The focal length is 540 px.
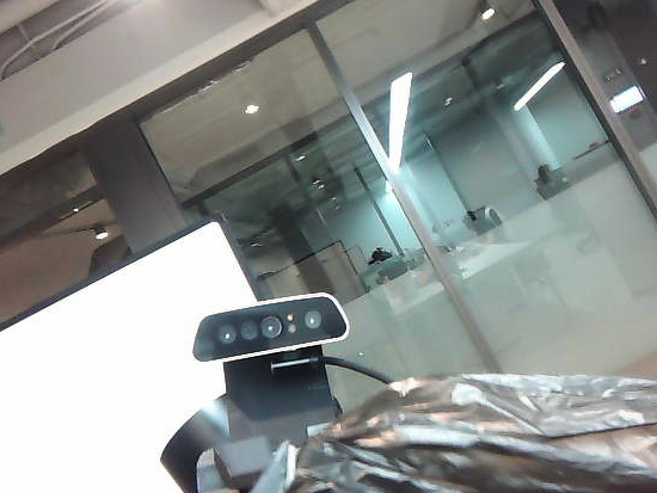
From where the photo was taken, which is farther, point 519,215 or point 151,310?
point 519,215

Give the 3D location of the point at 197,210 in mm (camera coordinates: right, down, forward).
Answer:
(-760, -209, 3180)

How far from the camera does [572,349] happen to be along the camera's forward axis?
9.123 feet

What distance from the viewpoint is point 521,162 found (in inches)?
118.54

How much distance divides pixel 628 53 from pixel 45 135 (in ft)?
9.951

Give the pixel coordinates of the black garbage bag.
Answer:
[516, 454]

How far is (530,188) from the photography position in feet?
9.842

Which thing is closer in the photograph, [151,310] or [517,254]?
[151,310]

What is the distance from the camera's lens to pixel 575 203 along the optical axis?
280.1 centimetres

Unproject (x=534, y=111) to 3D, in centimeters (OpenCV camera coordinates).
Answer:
(114.5, -75.0, 298.5)

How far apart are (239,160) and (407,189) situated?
0.986m

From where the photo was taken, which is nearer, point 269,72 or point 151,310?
point 151,310

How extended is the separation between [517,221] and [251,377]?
2.793 metres

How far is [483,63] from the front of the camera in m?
3.031

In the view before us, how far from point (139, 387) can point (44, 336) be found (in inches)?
9.01

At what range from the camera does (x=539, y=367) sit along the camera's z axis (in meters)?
2.800

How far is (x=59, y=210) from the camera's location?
295.0 cm

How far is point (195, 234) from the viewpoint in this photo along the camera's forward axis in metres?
1.128
